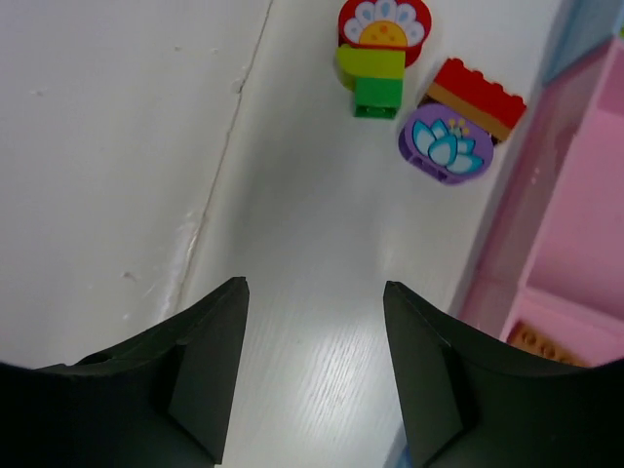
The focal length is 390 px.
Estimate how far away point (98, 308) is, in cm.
29.7
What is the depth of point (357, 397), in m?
0.292
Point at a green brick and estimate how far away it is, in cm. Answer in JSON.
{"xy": [377, 95], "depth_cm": 25.9}
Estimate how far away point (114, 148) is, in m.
0.294
